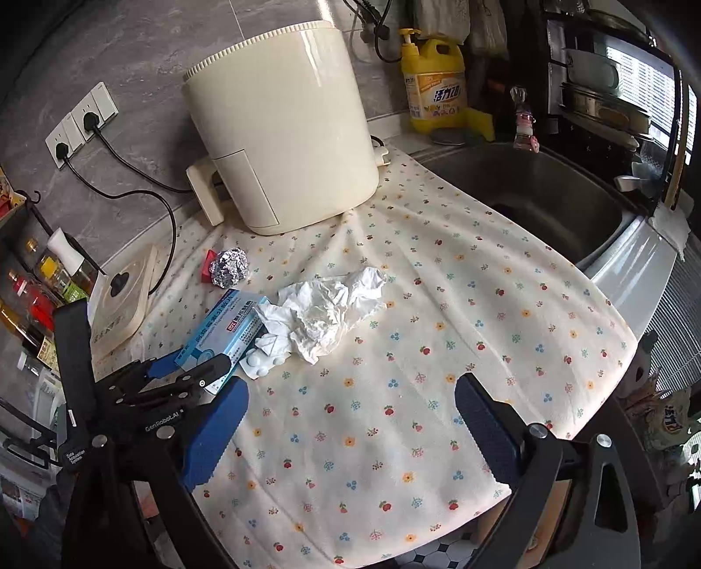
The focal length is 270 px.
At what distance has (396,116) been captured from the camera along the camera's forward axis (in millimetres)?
479

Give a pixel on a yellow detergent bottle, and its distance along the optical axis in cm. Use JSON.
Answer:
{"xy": [436, 87], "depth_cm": 38.8}

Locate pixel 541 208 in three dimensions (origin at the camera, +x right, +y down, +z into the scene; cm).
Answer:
(40.2, -19.3, 43.9)

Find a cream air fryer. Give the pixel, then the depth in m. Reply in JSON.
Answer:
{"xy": [280, 143], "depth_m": 0.247}

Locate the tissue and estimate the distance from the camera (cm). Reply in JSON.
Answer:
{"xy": [324, 310], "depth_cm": 22.0}

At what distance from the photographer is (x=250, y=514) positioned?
5.90 inches

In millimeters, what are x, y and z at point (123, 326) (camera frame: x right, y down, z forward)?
(-334, 39, 291)

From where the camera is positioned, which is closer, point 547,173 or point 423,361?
point 423,361

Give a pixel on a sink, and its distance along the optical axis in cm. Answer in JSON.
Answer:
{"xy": [539, 197], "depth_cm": 43.2}

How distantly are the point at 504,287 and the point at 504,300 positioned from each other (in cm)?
1.4

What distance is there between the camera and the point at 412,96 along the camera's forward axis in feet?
1.37

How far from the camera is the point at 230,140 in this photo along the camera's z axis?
233 millimetres

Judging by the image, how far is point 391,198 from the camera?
0.34m

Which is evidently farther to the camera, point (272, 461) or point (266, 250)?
point (266, 250)

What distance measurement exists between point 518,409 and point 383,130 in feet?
1.83

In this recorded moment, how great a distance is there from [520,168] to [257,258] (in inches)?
20.85

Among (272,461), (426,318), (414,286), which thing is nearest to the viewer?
(272,461)

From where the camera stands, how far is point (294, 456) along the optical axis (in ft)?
0.58

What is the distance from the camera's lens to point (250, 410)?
20.9cm

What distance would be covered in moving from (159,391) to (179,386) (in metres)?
0.02

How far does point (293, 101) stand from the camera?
0.708 feet
